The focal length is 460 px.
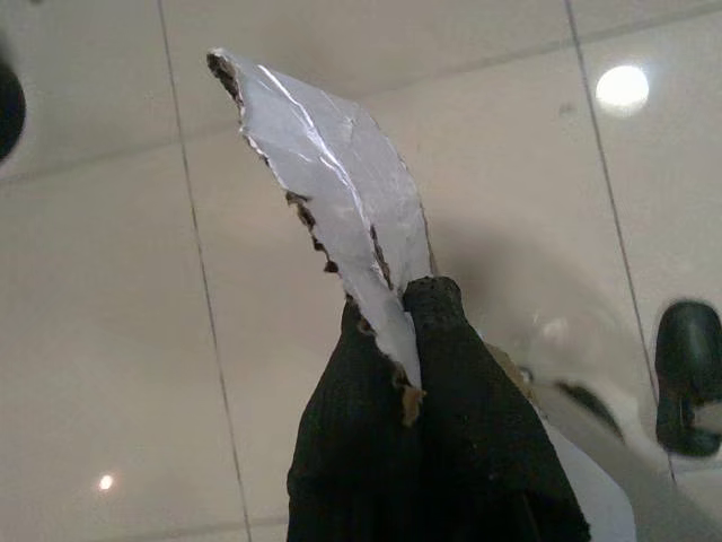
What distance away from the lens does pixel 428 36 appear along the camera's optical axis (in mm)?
616

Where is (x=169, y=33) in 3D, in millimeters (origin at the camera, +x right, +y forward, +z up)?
(-295, 693, 366)

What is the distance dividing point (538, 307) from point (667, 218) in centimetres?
19.5

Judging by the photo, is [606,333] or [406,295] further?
[606,333]

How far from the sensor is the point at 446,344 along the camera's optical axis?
0.071m

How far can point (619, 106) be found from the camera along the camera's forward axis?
0.586m

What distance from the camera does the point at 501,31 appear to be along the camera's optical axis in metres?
0.601

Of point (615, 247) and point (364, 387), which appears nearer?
point (364, 387)

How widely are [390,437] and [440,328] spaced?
2.0 centimetres

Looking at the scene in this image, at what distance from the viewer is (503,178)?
0.611m

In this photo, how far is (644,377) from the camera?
58.8 centimetres

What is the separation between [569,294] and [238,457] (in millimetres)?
532

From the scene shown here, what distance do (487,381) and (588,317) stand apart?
1.965 feet

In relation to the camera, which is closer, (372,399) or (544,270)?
(372,399)

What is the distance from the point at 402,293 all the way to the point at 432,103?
1.942 ft

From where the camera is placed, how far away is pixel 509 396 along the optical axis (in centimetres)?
6.5

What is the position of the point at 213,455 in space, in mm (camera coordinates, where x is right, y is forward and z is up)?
(-231, 706, -278)

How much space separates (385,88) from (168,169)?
1.144ft

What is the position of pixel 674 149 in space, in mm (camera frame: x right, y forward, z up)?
(392, 578, 158)

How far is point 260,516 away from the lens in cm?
70.0

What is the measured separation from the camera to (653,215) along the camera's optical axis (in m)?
0.583
